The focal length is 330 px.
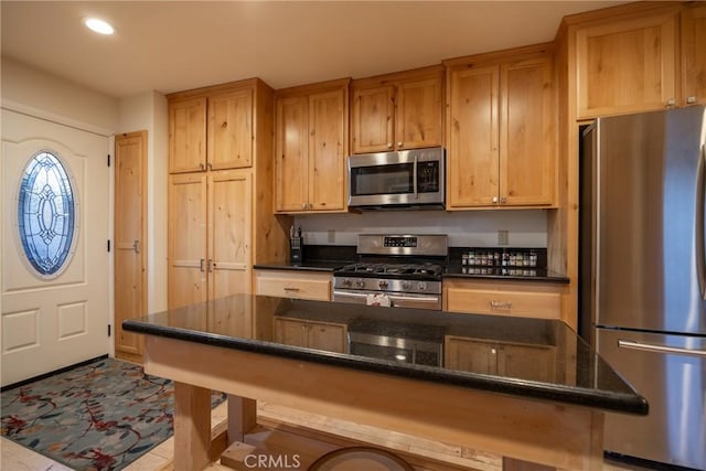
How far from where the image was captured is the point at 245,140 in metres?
2.87

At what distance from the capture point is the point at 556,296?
2.01m

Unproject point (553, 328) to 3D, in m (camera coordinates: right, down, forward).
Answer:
(0.64, 0.30, 1.04)

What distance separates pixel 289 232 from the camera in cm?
337

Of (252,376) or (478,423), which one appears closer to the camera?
(478,423)

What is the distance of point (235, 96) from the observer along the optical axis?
2912 millimetres

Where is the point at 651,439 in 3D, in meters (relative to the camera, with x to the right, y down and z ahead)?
(1.54, 1.05, 1.68)

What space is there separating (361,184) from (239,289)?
1.41 meters

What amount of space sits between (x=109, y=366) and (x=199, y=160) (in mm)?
2050

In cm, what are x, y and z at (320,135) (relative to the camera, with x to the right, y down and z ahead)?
(-29, -90, 293)

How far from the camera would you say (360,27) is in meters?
2.13

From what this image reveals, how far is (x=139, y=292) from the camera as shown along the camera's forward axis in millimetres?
3051

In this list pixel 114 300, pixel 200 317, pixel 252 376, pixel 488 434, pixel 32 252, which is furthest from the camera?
pixel 114 300

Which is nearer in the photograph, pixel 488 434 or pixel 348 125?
pixel 488 434

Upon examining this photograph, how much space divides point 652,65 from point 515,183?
0.94 metres

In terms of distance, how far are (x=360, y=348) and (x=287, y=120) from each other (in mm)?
2681

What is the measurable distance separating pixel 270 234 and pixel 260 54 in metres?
1.48

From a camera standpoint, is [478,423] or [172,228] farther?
[172,228]

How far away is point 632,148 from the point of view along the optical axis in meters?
1.71

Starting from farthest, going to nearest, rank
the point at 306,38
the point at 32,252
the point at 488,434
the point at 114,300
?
1. the point at 114,300
2. the point at 32,252
3. the point at 306,38
4. the point at 488,434

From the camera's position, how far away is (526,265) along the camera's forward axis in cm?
259

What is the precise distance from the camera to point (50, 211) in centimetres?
276

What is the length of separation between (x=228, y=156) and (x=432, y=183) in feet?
5.94
